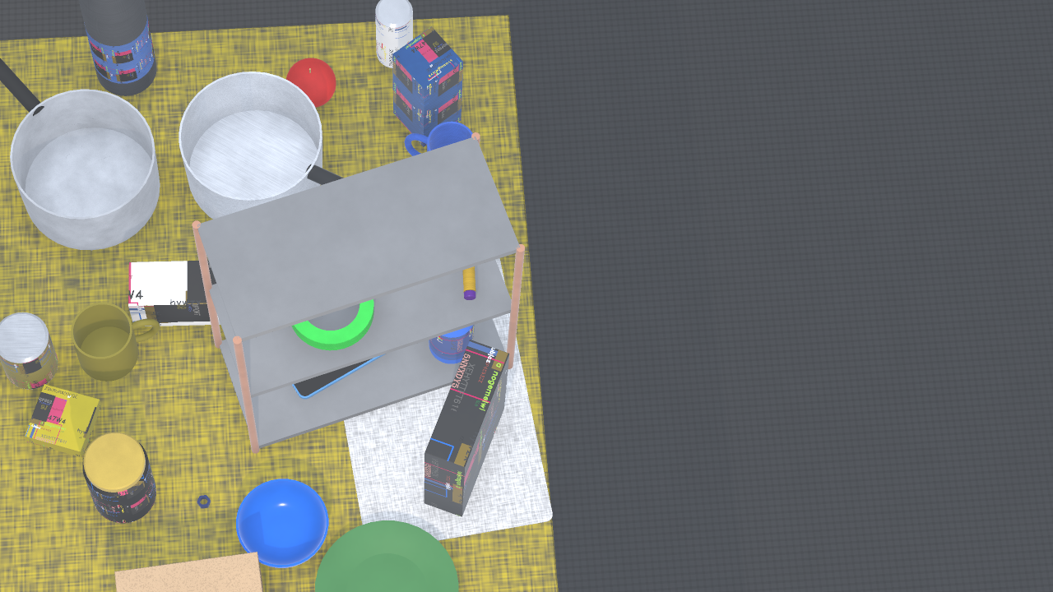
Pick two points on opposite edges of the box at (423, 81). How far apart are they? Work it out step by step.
Actual size ≈ 9.7 cm
Edge pixels: (393, 81), (461, 81)
Size in pixels = 461 - 393 = 68 px
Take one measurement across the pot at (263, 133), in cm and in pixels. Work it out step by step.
Actual size ≈ 21.0 cm
Edge pixels: (183, 159), (318, 116)
Size in pixels = sqrt((318 - 183)^2 + (159 - 116)^2) = 142 px
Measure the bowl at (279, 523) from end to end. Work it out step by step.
Actual size ≈ 12.3 cm
Edge pixels: (236, 523), (327, 523)
Size in pixels = 327 - 236 = 91 px
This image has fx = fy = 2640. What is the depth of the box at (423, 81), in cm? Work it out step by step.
Depth = focal length * actual size / size in pixels = 2640 * 9.7 / 68 = 376.6 cm
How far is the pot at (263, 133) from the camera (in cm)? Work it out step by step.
Depth = focal length * actual size / size in pixels = 2640 * 21.0 / 142 = 390.4 cm
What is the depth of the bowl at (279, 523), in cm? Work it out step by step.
Depth = focal length * actual size / size in pixels = 2640 * 12.3 / 91 = 356.8 cm
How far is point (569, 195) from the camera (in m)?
4.695
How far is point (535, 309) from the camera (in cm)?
460.9
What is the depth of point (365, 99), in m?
3.851
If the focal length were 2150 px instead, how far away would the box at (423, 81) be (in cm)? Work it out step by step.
Depth = focal length * actual size / size in pixels = 2150 * 9.7 / 68 = 306.7 cm
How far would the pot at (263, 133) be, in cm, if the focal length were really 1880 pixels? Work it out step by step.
Depth = focal length * actual size / size in pixels = 1880 * 21.0 / 142 = 278.0 cm
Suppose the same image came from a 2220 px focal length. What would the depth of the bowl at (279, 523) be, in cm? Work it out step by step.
Depth = focal length * actual size / size in pixels = 2220 * 12.3 / 91 = 300.1 cm
